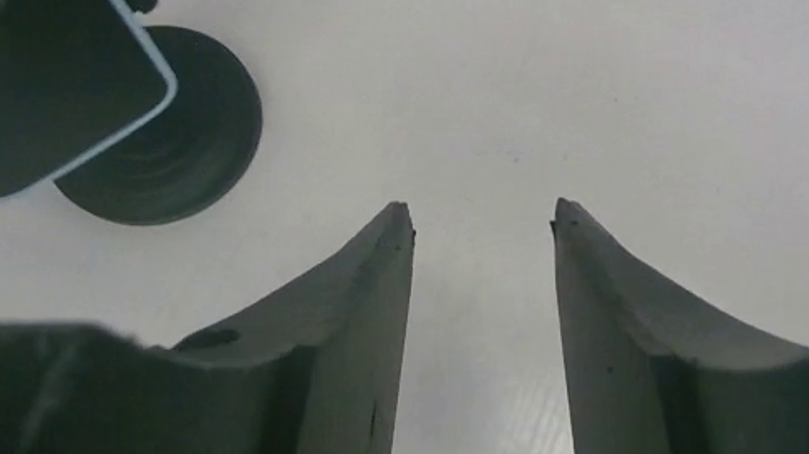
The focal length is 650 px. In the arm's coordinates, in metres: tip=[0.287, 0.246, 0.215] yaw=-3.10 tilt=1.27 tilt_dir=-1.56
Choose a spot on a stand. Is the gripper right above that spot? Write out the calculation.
Stand: at (164, 149)
Spot straight below the gripper: (456, 319)
Offset right in the image ≈ -0.155 m
Offset up in the image ≈ 0.083 m
Image right, in the arm's axes = (cos(yaw), sin(yaw)) = (cos(-3.10), sin(-3.10)) = (-0.999, -0.042)
Image up, in the arm's axes = (-sin(yaw), cos(yaw)) = (0.042, -0.999)
Move = offset right × image right + offset up × image up = -0.155 × (-0.999, -0.042) + 0.083 × (0.042, -0.999) = (0.158, -0.076) m
Target = tip + move = (0.287, 0.246) + (0.158, -0.076) = (0.445, 0.170) m
Distance to move = √(0.158² + (-0.076)²) = 0.175 m
Lined up (within 0.02 m)? 0.175 ≥ 0.02, so no
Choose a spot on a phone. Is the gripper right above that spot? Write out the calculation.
Phone: at (40, 50)
Spot straight below the gripper: (456, 319)
Offset right in the image ≈ -0.128 m
Offset up in the image ≈ 0.054 m
Image right, in the arm's axes = (cos(yaw), sin(yaw)) = (cos(-3.10), sin(-3.10)) = (-0.999, -0.042)
Image up, in the arm's axes = (-sin(yaw), cos(yaw)) = (0.042, -0.999)
Move = offset right × image right + offset up × image up = -0.128 × (-0.999, -0.042) + 0.054 × (0.042, -0.999) = (0.130, -0.049) m
Target = tip + move = (0.287, 0.246) + (0.130, -0.049) = (0.417, 0.197) m
Distance to move = √(0.130² + (-0.049)²) = 0.139 m
Lined up (within 0.02 m)? 0.139 ≥ 0.02, so no
